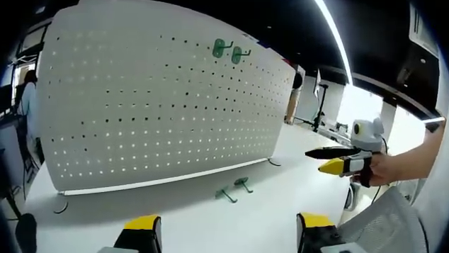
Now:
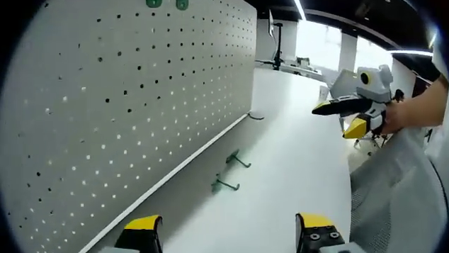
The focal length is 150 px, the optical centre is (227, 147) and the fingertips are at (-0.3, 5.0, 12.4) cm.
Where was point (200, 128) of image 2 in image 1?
[217, 154]
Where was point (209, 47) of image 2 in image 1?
[248, 96]
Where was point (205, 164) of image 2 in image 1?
[214, 179]
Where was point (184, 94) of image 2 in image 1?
[212, 123]
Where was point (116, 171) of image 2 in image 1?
[134, 153]
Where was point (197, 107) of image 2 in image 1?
[220, 137]
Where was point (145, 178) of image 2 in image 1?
[153, 171]
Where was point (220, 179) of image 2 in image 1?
[225, 191]
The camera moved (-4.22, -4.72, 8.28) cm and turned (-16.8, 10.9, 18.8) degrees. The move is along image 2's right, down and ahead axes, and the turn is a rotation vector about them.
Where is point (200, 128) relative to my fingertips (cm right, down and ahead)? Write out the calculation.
Match in image 1: (217, 154)
Lens distortion: too large to triangulate
Estimated depth ≈ 31.0 cm
Right of the camera ≈ -5.8 cm
Down from the camera ≈ -3.9 cm
From the fingertips = (right, down, depth) - fingertips = (-5.8, -3.9, 31.0) - (-0.3, 5.0, 12.4) = (-5.5, -8.9, 18.6) cm
Is that point where the fingertips would close? no
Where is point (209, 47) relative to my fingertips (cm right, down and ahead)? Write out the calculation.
Match in image 1: (248, 96)
Lens distortion: too large to triangulate
Estimated depth ≈ 23.9 cm
Right of the camera ≈ -3.4 cm
Down from the camera ≈ -18.8 cm
From the fingertips = (right, down, depth) - fingertips = (-3.4, -18.8, 23.9) - (-0.3, 5.0, 12.4) = (-3.1, -23.8, 11.5) cm
Is that point where the fingertips would close? no
